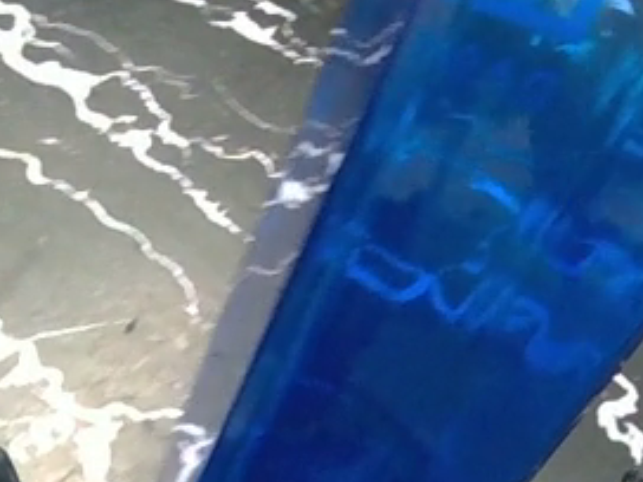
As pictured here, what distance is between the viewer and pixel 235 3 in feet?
1.300

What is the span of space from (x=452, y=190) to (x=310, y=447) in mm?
62

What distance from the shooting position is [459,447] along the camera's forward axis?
0.192m

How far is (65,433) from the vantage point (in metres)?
0.313

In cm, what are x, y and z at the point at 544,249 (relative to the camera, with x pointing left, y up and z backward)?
(-3.6, -0.2, -16.6)

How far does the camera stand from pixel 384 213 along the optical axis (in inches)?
6.52

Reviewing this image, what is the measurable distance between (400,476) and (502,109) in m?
0.080

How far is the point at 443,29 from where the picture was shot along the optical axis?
0.485 ft

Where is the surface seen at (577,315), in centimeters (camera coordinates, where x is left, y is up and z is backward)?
(-4.3, -1.3, -17.1)

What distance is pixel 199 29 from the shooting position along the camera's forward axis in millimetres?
388

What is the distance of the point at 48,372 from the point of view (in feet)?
1.050

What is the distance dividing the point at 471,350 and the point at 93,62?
0.771ft

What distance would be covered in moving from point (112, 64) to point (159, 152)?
3.8cm

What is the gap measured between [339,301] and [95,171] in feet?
0.650

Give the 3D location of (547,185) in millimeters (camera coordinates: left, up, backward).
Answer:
(-35, 8, -159)

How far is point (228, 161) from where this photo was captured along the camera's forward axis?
0.366m

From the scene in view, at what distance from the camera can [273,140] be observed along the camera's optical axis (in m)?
0.374
